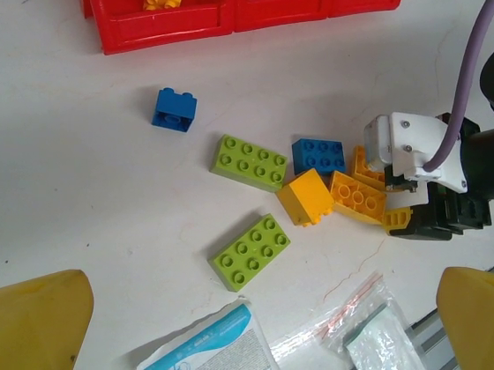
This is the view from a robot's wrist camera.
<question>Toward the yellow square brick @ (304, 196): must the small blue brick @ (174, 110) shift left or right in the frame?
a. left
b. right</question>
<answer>b</answer>
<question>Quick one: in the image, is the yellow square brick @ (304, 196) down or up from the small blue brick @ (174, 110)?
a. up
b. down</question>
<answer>b</answer>
